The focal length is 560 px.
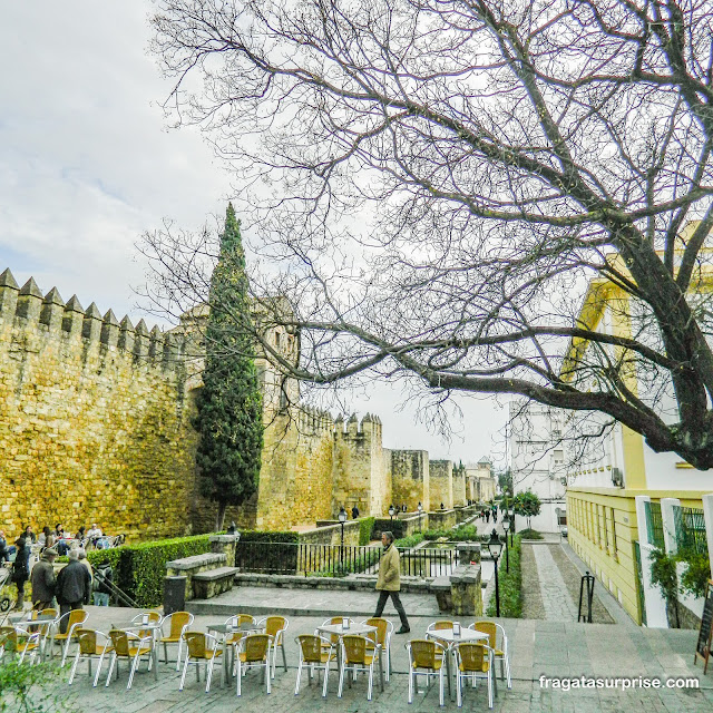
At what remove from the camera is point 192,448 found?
70.0 feet

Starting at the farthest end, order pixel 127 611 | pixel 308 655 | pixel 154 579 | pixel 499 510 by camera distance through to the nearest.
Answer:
1. pixel 499 510
2. pixel 154 579
3. pixel 127 611
4. pixel 308 655

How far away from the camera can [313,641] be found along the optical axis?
19.5 ft

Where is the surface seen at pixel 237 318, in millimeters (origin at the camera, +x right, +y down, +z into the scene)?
(-1593, -516, 7543)

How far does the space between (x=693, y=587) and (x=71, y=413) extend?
49.8 ft

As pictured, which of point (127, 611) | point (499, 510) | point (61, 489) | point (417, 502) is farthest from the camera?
point (499, 510)

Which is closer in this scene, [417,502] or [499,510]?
[417,502]

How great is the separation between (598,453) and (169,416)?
47.3ft

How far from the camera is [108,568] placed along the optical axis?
10930 millimetres

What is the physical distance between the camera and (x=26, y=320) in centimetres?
1466

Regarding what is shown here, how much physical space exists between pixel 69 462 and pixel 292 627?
9920mm

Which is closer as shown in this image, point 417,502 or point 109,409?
point 109,409

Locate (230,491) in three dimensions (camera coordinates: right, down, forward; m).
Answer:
(-4.30, 4.61, 19.12)

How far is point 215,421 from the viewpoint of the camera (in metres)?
19.0

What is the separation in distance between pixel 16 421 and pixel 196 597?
7.32 meters

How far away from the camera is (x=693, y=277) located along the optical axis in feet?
28.8

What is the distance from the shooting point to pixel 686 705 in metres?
5.27

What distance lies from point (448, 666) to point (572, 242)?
4.48 meters

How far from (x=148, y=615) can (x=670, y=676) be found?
234 inches

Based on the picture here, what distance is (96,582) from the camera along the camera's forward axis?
1058cm

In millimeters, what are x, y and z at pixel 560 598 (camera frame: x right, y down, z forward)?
(5723, 6783, 15727)

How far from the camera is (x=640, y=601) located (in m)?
12.1

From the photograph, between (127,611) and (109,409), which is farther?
(109,409)
